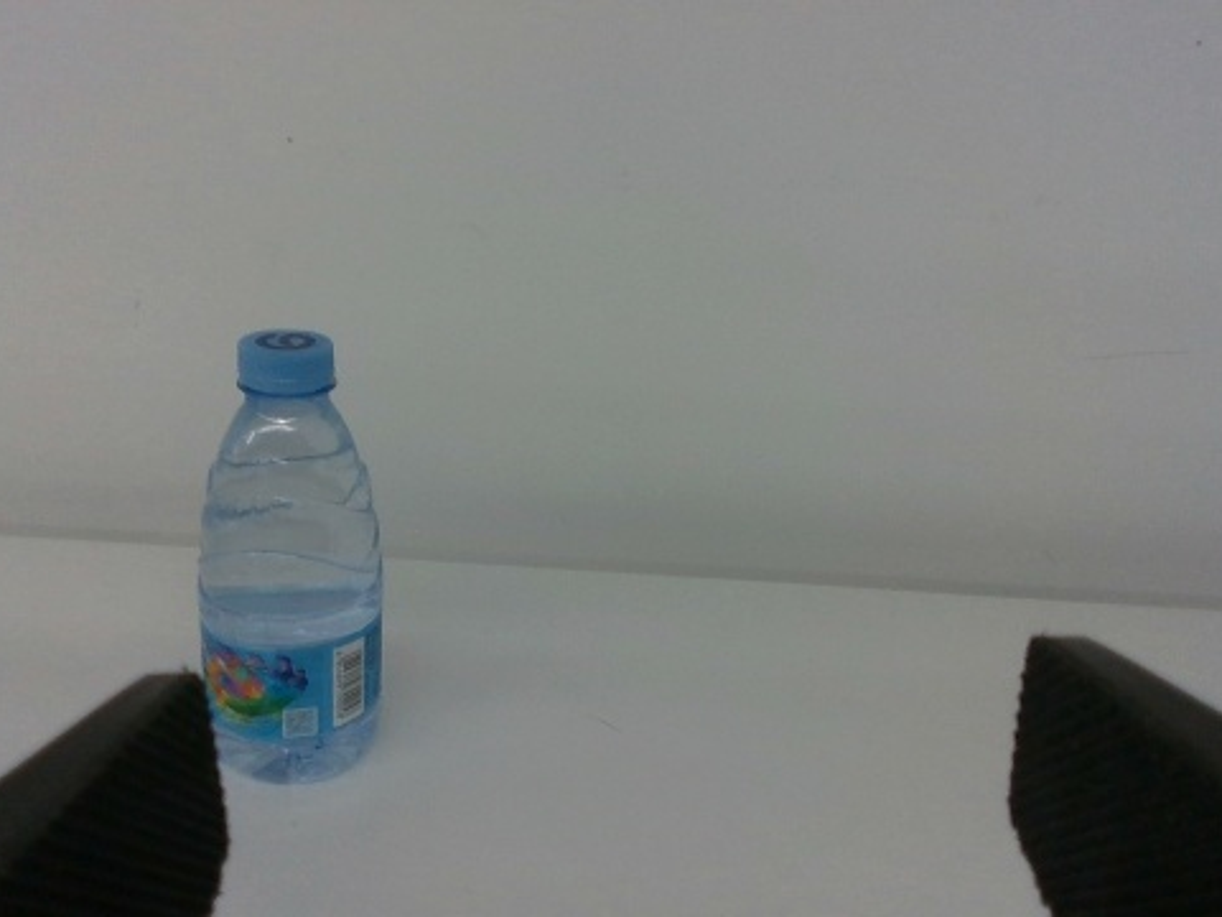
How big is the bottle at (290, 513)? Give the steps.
Actual size ≈ 16.6 cm
Edges: (290, 332), (290, 780)
Size in pixels = 780 − 332 = 448 px
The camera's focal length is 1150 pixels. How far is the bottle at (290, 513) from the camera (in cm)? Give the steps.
Distance from the camera = focal length × actual size / size in pixels = 1150 × 16.6 / 448 = 42.6 cm
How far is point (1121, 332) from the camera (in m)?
0.637
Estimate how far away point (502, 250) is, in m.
0.622
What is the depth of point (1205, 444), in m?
0.662
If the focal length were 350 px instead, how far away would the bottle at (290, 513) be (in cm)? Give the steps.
Distance from the camera = focal length × actual size / size in pixels = 350 × 16.6 / 448 = 13.0 cm
